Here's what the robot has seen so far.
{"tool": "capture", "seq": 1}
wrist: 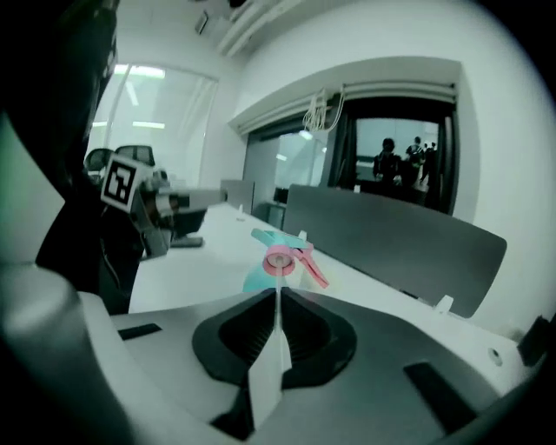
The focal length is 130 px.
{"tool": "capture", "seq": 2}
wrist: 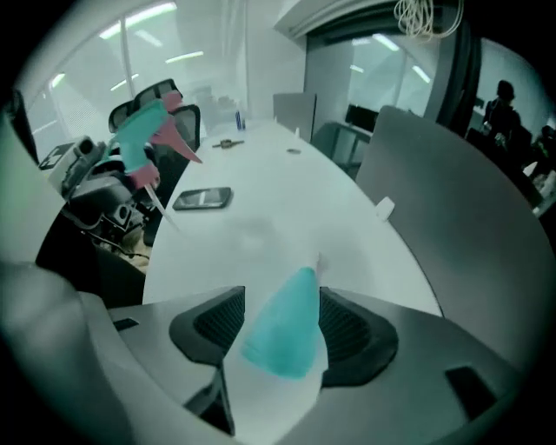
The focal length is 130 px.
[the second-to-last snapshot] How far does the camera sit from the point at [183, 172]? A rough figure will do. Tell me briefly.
Estimated at 4 ft.

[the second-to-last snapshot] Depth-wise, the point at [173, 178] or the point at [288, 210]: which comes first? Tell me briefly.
The point at [288, 210] is in front.

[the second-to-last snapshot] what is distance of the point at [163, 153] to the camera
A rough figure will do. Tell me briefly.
Around 4 ft.

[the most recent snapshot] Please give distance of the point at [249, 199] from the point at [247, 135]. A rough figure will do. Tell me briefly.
It comes to 2 ft.

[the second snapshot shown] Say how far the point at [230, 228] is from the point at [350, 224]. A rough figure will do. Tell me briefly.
Around 1 ft.

